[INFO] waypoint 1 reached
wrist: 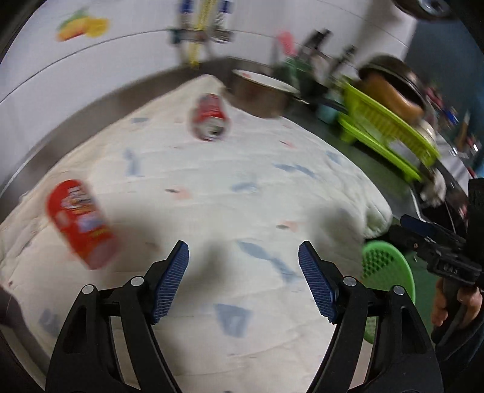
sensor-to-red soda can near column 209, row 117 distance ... 12.8 inches
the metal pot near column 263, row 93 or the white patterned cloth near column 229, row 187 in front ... the white patterned cloth
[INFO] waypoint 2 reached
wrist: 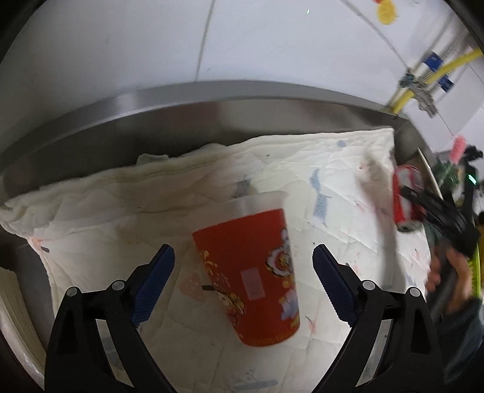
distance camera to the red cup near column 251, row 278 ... 4.4 inches
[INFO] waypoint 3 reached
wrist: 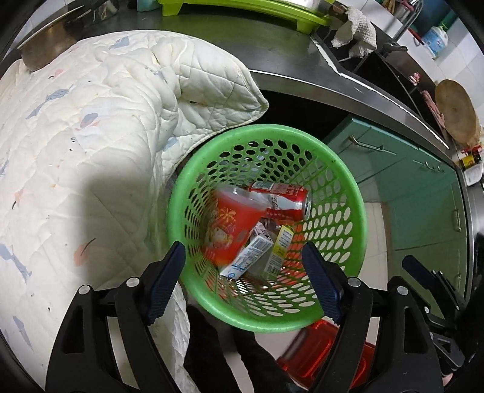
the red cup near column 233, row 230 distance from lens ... 10.6 inches
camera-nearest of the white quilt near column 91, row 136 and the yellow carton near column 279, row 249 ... the white quilt
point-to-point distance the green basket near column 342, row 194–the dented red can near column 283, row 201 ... 3.9 inches
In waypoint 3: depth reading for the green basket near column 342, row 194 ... 10.5 inches
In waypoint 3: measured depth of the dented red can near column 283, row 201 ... 11.7 inches
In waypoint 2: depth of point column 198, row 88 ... 4.5 inches
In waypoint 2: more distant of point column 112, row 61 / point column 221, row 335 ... point column 221, row 335
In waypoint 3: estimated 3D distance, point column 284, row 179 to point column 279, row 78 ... 7.6 inches
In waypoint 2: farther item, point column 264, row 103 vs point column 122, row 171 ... point column 264, row 103
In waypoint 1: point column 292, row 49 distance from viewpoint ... 18.0 inches
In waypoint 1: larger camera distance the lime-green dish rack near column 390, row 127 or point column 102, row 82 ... the lime-green dish rack near column 390, row 127
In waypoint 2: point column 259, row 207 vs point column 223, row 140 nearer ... point column 259, row 207
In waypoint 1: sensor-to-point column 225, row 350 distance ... 6.1 inches
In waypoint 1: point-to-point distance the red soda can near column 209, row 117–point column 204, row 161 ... 3.4 inches
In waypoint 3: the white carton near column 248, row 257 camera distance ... 12.2 inches
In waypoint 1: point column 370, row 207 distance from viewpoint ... 14.5 inches
